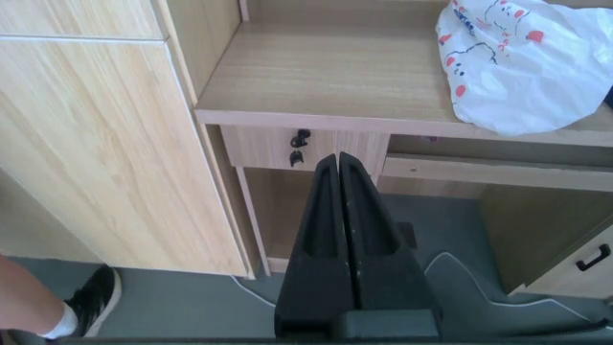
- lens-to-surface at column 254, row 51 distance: 59.1 centimetres
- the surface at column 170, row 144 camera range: 52.5 centimetres
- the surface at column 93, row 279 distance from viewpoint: 93.6 centimetres
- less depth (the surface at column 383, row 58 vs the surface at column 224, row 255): the surface at column 383, row 58
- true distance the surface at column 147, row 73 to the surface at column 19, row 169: 40.1 centimetres
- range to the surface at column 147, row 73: 42.6 centimetres
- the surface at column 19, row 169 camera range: 60.3 centimetres
